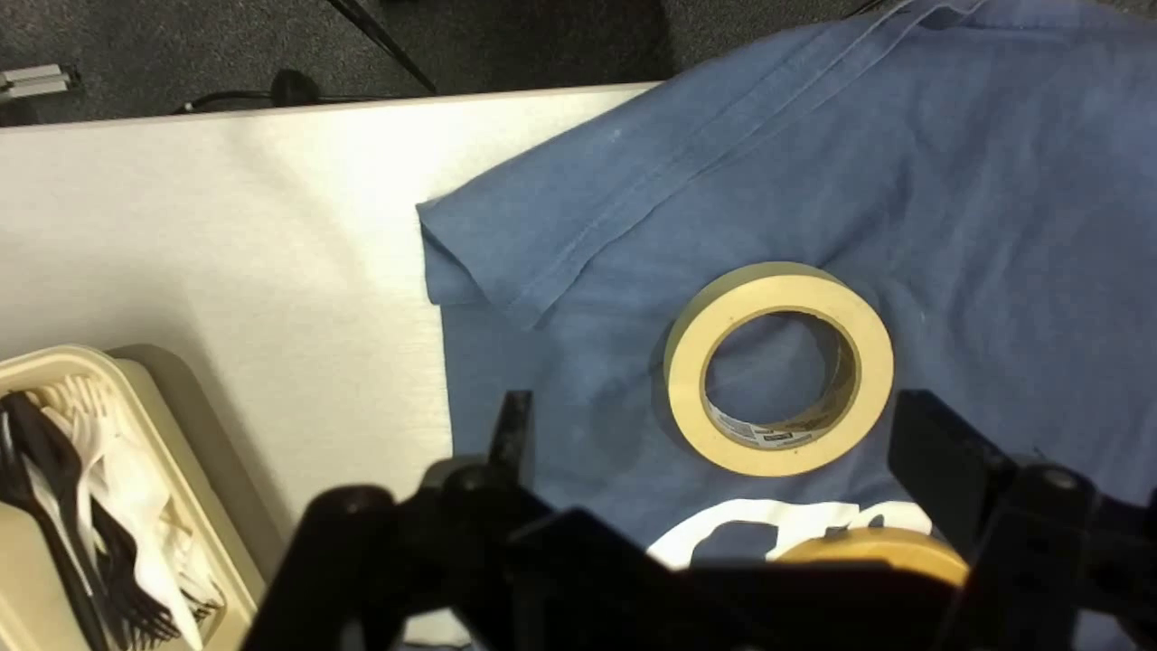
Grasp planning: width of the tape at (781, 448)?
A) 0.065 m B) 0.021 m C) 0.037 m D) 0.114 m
D) 0.114 m
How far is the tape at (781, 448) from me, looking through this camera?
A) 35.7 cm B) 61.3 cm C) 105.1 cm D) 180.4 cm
A) 35.7 cm
